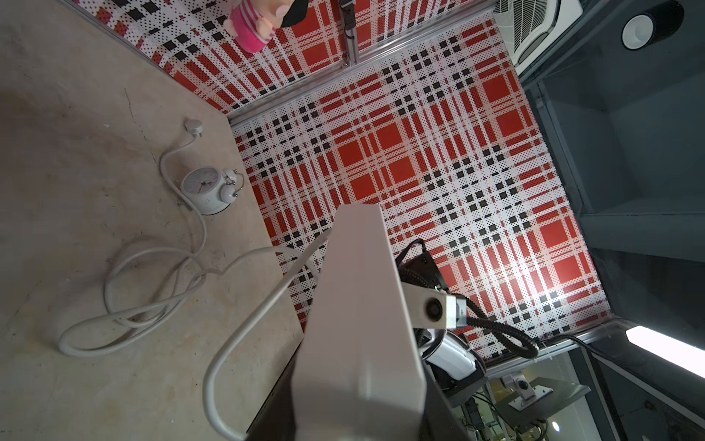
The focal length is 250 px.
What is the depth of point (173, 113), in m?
0.546
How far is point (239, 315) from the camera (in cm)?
52.2
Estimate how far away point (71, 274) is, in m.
0.274
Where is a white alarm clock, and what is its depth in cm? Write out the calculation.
Pixel: (211, 186)
Endpoints: (199, 168), (230, 203)
Span in the image = sqrt((230 - 199)**2 + (203 - 168)**2) = 47 px
Physical span ~ 8.9 cm
Depth = focal length * physical span / span in the image = 250 * 8.9 / 47 = 47.3 cm
